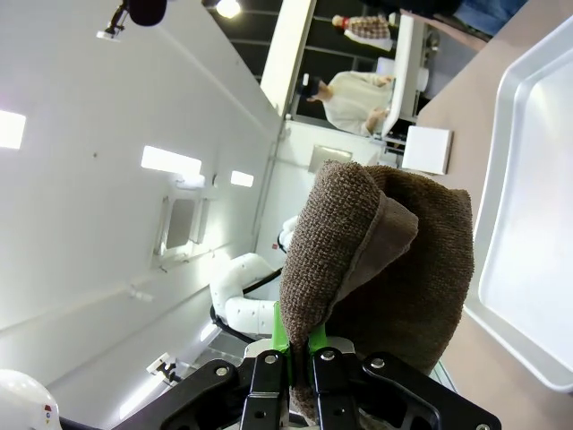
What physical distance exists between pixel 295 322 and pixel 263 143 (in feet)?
16.727

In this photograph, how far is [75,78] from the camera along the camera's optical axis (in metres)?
1.496

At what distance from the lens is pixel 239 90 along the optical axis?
380.2 cm

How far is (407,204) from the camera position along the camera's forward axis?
0.470 ft

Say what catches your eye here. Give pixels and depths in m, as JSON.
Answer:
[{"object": "brown cloth", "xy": [381, 261], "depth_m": 0.130}]

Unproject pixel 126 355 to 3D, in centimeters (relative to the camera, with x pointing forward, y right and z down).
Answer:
(251.9, -143.0, 119.9)

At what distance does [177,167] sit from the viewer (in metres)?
2.899

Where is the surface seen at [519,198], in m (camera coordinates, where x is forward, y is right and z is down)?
(0.347, 0.301, -0.029)

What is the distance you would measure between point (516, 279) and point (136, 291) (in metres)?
2.807

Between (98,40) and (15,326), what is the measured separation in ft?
5.799

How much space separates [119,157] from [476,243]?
7.459 feet

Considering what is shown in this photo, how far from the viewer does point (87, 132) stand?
5.664 ft

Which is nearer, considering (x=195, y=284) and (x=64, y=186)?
(x=64, y=186)

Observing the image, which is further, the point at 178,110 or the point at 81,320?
the point at 178,110

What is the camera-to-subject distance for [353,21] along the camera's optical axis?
357.0cm

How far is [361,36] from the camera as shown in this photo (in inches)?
142.22

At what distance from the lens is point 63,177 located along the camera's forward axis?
161.2 centimetres

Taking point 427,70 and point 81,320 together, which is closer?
point 81,320
